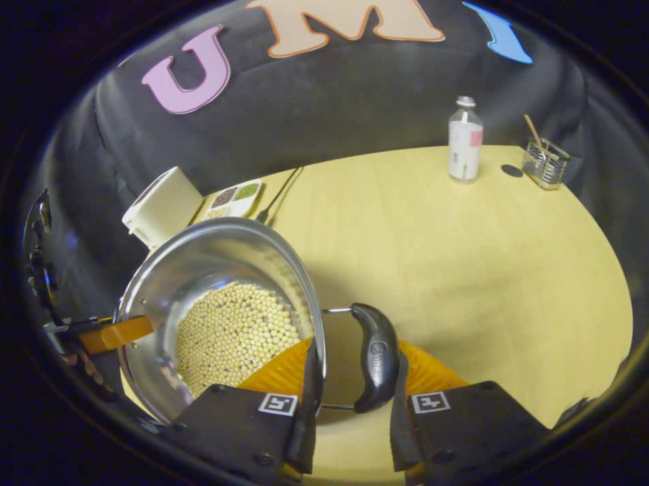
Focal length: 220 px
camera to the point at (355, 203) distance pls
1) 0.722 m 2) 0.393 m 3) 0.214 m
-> 2
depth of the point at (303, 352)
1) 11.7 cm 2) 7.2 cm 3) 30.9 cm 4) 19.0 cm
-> 1
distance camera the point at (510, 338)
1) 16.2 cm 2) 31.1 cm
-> 1
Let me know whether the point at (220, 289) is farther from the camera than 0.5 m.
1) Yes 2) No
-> 2
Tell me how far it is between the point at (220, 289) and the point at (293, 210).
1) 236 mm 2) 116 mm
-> 1
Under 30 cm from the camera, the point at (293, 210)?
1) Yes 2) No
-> 2
